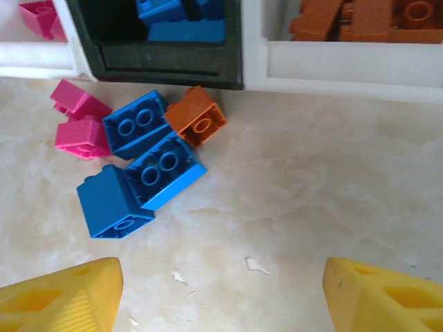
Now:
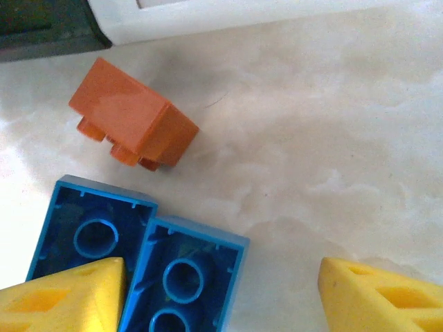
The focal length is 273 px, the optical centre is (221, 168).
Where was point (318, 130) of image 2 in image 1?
[349, 160]
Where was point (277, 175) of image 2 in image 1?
[320, 180]
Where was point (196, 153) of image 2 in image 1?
[273, 158]
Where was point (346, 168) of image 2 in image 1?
[362, 185]
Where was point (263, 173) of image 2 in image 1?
[311, 178]
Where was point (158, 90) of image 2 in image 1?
[257, 116]
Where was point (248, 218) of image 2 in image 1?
[297, 202]
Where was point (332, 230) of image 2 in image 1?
[346, 218]
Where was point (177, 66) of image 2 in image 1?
[272, 104]
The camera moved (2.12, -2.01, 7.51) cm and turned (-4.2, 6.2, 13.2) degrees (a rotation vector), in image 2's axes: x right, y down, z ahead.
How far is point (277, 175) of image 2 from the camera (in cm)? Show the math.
In image 1: (320, 180)
Lens distortion: small
Corrected for the turn = (320, 180) rotated by (4.2, -6.2, -13.2) degrees = (286, 141)
Disparity in y = 141 - 175 = -34 px
Pixels from centre = 141 - 168 = -27 px
Depth = (focal length * move down - pixels from centre * move ahead) / disparity = (273 * (-2.01) - (-27) * 7.51) / (-34) = (-548.73 - (-202.77)) / (-34) = -345.96 / (-34) = 10.2 cm
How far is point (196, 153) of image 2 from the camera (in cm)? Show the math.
In image 1: (273, 158)
Lens distortion: small
Corrected for the turn = (273, 158) rotated by (4.2, -6.2, -13.2) degrees = (237, 130)
Disparity in x = 237 - 196 = 41 px
Pixels from centre = 237 - 221 = 16 px
Depth = (focal length * move right - pixels from centre * move ahead) / disparity = (273 * 2.12 - 16 * 7.51) / 41 = (578.76 - 120.16) / 41 = 458.6 / 41 = 11.2 cm
